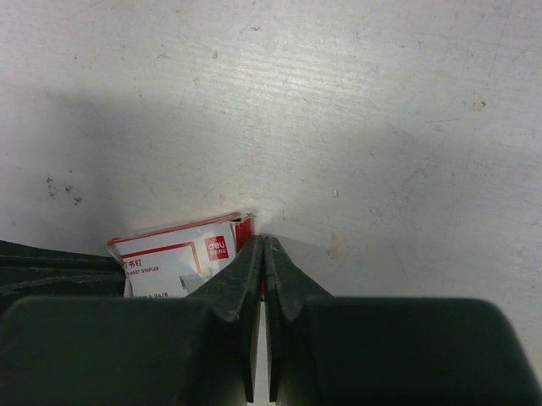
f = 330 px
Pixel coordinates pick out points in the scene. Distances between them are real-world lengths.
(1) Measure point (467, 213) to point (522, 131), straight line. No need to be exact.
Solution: ~4cm
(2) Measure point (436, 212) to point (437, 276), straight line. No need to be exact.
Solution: ~3cm
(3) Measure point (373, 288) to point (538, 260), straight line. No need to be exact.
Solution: ~6cm
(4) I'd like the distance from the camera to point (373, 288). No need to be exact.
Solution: ~14cm
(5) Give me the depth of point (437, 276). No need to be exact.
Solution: ~14cm
